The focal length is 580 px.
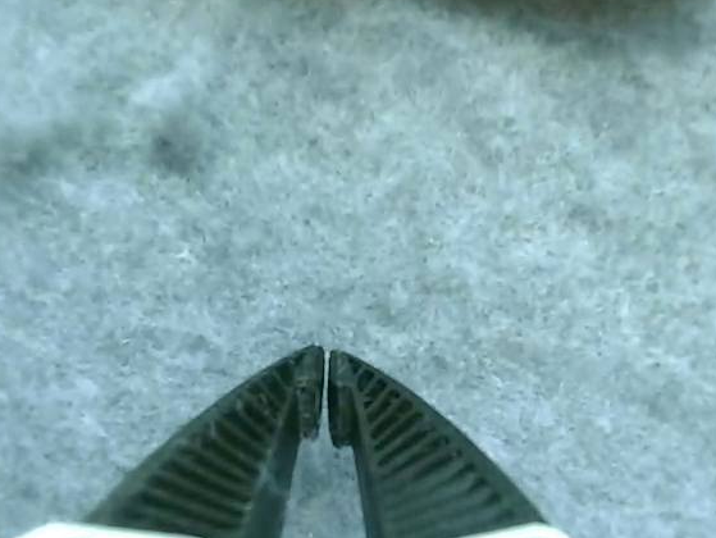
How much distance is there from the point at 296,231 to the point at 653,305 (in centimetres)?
8.9

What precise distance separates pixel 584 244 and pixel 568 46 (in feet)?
0.168

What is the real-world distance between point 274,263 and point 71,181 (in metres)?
0.052

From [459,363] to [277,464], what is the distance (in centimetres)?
5.8

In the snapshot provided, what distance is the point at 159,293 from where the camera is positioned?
0.448 ft

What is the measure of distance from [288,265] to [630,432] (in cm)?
9.0

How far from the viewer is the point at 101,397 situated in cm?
13.4

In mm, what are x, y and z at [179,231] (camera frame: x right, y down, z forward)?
(-42, -9, 138)

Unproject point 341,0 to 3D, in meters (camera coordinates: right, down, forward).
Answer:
(-0.004, -0.068, 0.146)

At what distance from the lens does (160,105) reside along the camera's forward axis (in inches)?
5.57

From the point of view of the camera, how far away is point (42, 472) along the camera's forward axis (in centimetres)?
13.1

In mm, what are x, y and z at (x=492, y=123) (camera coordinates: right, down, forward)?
(34, -36, 143)

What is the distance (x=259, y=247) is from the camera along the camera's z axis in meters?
0.139

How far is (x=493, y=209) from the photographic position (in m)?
0.141

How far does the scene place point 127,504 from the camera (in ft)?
0.272

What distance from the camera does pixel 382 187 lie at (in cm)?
14.1

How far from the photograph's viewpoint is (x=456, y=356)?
13.7 cm

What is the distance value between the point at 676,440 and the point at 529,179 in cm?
7.1
